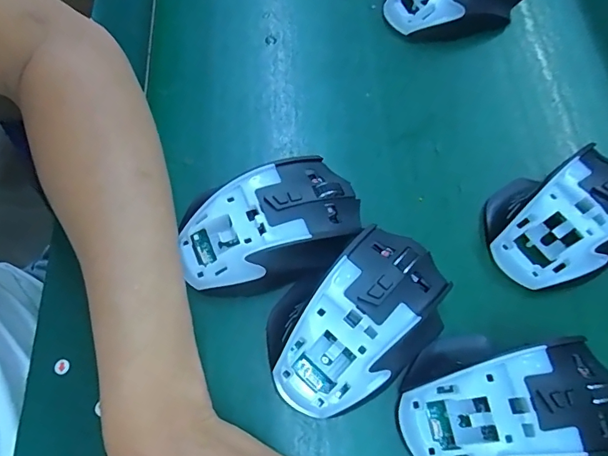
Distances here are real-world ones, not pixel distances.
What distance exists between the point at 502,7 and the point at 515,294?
0.233 m

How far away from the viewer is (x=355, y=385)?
0.241 meters

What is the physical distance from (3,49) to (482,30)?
1.140 feet

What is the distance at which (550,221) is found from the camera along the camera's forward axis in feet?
0.983

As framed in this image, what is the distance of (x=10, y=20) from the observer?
228 millimetres

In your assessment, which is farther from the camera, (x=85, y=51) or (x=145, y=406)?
(x=85, y=51)

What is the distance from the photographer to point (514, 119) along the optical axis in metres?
0.347

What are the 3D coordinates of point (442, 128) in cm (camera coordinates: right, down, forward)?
(10.0, -7.3, 34.1)

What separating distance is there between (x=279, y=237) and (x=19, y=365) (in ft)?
0.651

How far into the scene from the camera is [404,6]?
0.374m

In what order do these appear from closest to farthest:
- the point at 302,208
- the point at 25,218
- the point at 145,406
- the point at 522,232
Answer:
the point at 145,406 → the point at 302,208 → the point at 522,232 → the point at 25,218

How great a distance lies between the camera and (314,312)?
0.246 meters

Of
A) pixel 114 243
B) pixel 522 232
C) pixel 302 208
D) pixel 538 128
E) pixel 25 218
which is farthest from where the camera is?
pixel 25 218

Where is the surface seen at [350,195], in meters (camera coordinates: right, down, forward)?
(0.028, -0.020, 0.288)

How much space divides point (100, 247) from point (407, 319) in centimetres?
16.8

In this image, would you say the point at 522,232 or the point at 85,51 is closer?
the point at 85,51

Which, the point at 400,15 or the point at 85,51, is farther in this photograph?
the point at 400,15

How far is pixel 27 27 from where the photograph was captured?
0.762 feet

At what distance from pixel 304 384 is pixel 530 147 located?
23.5 centimetres

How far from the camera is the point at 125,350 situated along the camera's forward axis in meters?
0.215

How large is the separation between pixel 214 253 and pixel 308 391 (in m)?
0.099

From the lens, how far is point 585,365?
0.259m

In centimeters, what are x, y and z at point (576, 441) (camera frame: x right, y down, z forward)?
(13.2, 10.4, 23.1)
